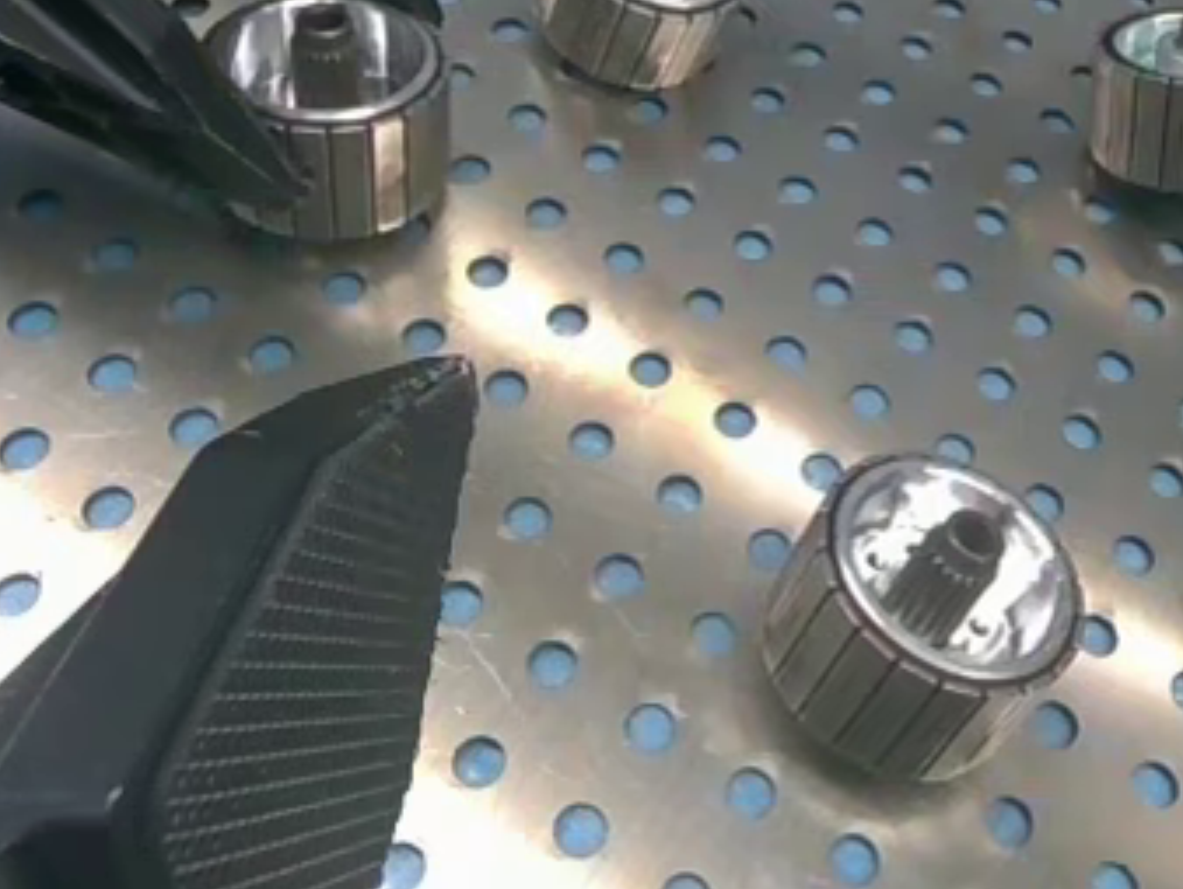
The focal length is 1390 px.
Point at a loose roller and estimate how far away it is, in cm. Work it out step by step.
Location: (929, 614)
Edges: (806, 740), (1016, 501)
Apparent size = sqrt((1016 - 806)^2 + (740 - 501)^2) = 318 px
Physical size ≈ 4.2 cm
Depth = focal length * physical size / apparent size = 1390 * 4.2 / 318 = 18.4 cm
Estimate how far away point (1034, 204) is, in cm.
26.3
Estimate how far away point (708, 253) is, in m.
0.240
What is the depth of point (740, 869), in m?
0.177
